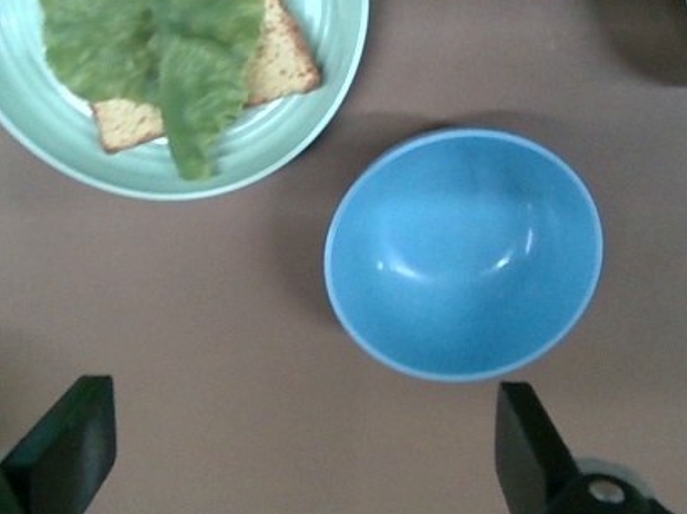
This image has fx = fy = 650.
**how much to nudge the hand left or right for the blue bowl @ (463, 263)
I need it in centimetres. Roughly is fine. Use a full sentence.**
Measured sideways from the fingers, the position of the blue bowl @ (463, 263) is 8 cm to the right.

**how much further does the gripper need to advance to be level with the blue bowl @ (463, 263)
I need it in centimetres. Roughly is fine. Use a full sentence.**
To be level with the blue bowl @ (463, 263), the gripper must still advance 21 cm.

